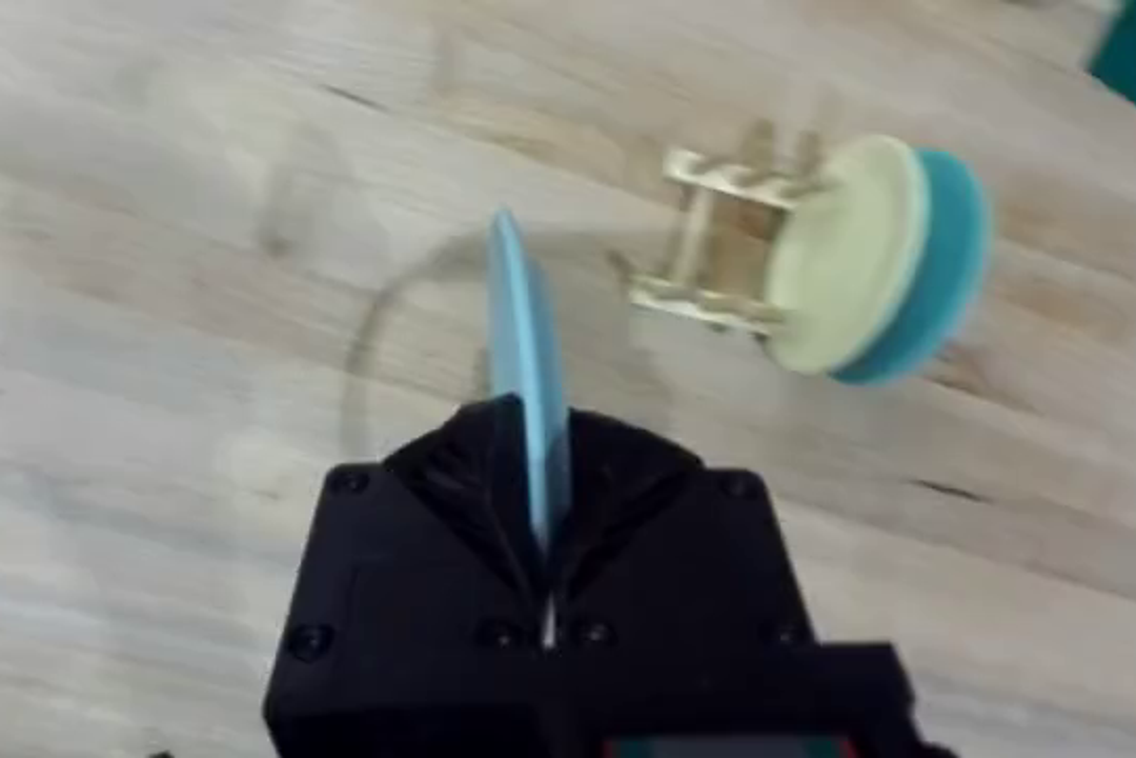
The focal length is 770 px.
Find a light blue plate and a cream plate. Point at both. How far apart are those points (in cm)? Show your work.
Light blue plate: pixel (951, 272), depth ~ 32.3 cm
Cream plate: pixel (853, 234), depth ~ 35.1 cm
Gap across the image ~ 3.7 cm
Depth gap = 35.1 - 32.3 = 2.8 cm
Straight-line distance = sqrt(gap across the image**2 + depth gap**2) = sqrt(3.7**2 + 2.8**2) = 4.6 cm
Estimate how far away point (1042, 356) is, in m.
0.452
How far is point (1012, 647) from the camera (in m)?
0.470
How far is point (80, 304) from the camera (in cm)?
38.6
